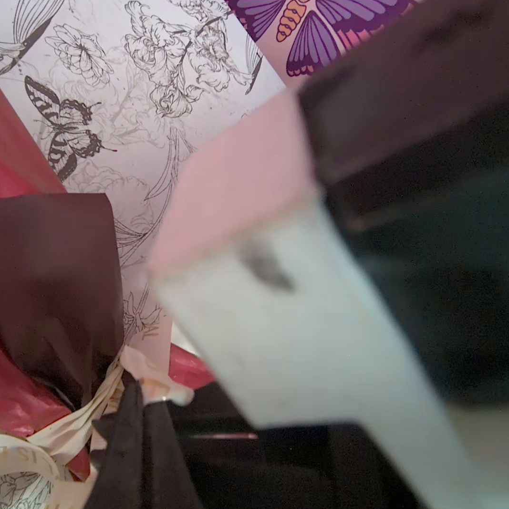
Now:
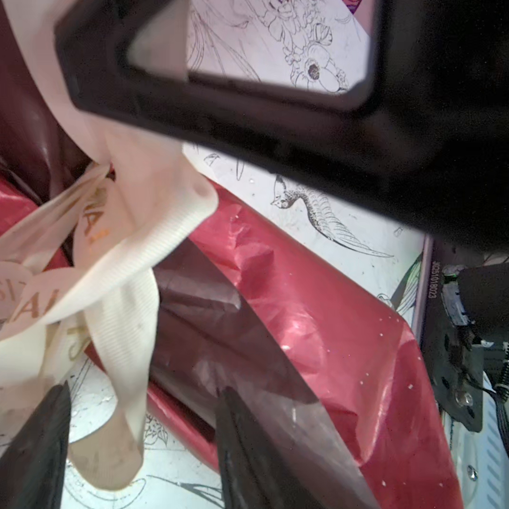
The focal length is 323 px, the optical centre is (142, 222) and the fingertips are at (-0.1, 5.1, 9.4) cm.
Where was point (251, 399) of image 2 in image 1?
out of view
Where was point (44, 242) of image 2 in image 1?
[73, 442]
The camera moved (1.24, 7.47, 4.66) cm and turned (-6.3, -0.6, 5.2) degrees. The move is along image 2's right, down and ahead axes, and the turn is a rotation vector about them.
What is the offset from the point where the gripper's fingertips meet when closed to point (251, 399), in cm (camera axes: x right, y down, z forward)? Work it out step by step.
Same point in image 1: out of view, so can't triangulate
Depth: about 10.7 cm
Right of the camera: about 3.7 cm
Down from the camera: about 5.5 cm
Offset = (right, down, depth) - fingertips = (3.7, 5.5, 10.7) - (-0.1, 5.1, 9.4) = (3.8, 0.4, 1.3) cm
Between the fingers? maybe
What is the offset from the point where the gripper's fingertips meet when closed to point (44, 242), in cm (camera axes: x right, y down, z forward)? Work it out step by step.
Same point in image 1: (73, 442)
Lens distortion: small, but non-square pixels can throw off triangulation
Depth: about 11.4 cm
Right of the camera = (x - centre x) * depth / focal length = (44 - 142) * 11.4 / 323 = -3.5 cm
Down from the camera = (y - centre y) * depth / focal length = (242 - 222) * 11.4 / 323 = 0.7 cm
Offset = (right, down, depth) - fingertips = (-3.5, 0.7, 11.4) - (-0.1, 5.1, 9.4) = (-3.4, -4.4, 2.0) cm
Between the fingers? no
